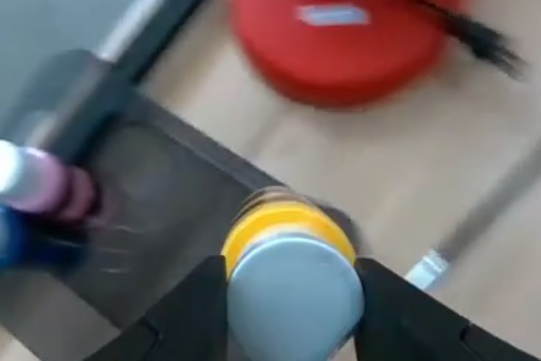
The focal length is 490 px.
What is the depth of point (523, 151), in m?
0.285
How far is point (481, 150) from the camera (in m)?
0.289
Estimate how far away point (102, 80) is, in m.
0.301
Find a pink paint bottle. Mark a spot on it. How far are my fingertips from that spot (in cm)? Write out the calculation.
Where the fingertips would meet: pixel (290, 290), depth ≈ 11.0 cm
Pink paint bottle: pixel (15, 172), depth ≈ 22.8 cm
Forward = object depth - fingertip depth = 22.8 - 11.0 = 11.8 cm
Right of the fingertips ≈ -11.7 cm
Down from the fingertips ≈ -3.4 cm
Total distance = sqrt(forward^2 + right^2 + down^2) = sqrt(11.8^2 + (-11.7)^2 + (-3.4)^2) = 17.0 cm
